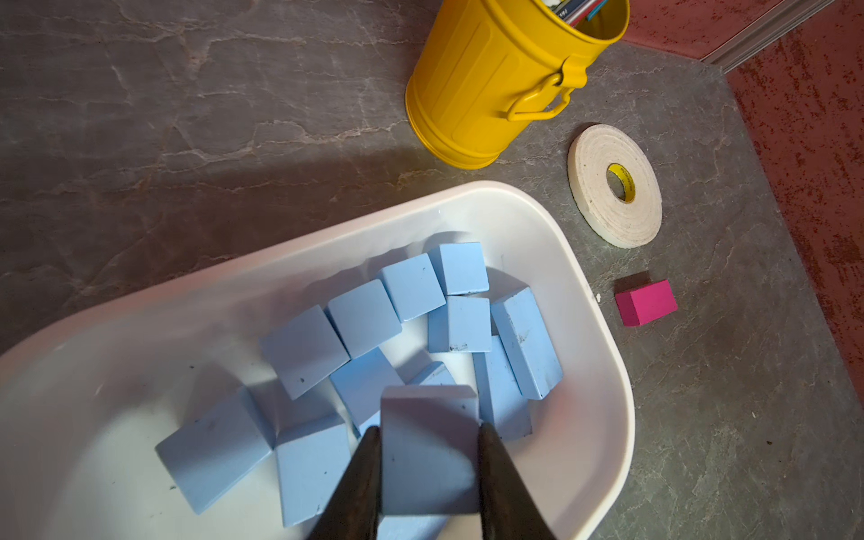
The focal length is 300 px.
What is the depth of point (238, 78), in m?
0.188
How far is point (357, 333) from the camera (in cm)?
15.0
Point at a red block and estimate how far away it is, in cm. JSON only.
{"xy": [646, 302], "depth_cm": 27.0}
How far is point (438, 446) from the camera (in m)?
0.082
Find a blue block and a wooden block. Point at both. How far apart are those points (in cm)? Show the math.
Blue block: at (526, 340), depth ≈ 18.6 cm
Wooden block: at (430, 422), depth ≈ 8.3 cm
Difference across the image ≈ 6.0 cm
Depth difference = 18.6 - 8.3 = 10.3 cm
Distance = √(difference across the image² + depth difference²) = √(6.0² + 10.3²) = 11.9 cm
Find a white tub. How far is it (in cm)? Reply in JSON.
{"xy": [121, 372], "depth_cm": 11.9}
